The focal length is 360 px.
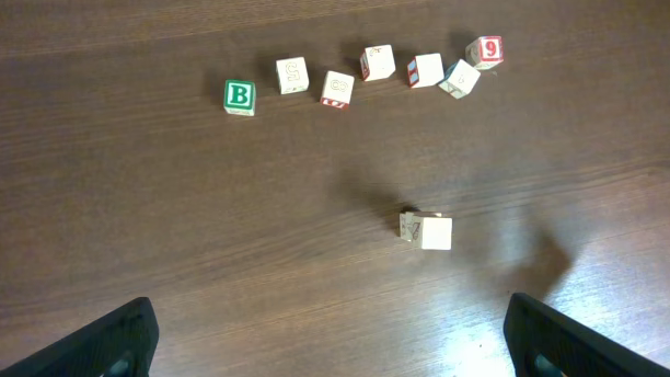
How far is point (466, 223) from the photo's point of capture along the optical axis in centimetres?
44.7

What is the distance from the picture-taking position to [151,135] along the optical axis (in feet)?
1.27

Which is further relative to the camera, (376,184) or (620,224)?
(620,224)

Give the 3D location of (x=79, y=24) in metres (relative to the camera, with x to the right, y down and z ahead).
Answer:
(-0.275, -0.176, 0.377)

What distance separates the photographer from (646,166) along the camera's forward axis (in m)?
0.49

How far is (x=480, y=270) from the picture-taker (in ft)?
1.48

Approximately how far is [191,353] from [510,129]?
471 millimetres

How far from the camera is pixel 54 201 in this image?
14.65 inches

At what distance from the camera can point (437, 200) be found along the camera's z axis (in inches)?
17.35

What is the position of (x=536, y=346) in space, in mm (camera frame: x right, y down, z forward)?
(46, 36, 81)

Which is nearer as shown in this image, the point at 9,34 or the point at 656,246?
the point at 9,34

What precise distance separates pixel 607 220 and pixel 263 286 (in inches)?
18.25

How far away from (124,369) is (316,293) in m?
0.34

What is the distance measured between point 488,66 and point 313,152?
243mm

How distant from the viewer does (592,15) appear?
479 millimetres

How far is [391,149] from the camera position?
432mm

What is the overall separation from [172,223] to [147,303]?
0.33 metres

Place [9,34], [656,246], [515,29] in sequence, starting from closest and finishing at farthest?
[9,34] < [515,29] < [656,246]

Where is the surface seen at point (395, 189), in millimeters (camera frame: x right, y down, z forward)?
(73, 1, 432)

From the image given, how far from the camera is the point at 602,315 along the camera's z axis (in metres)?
0.48

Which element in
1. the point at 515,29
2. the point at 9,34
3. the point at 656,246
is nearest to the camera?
the point at 9,34

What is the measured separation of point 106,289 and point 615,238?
2.102 ft

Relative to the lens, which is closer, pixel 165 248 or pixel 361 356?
pixel 165 248
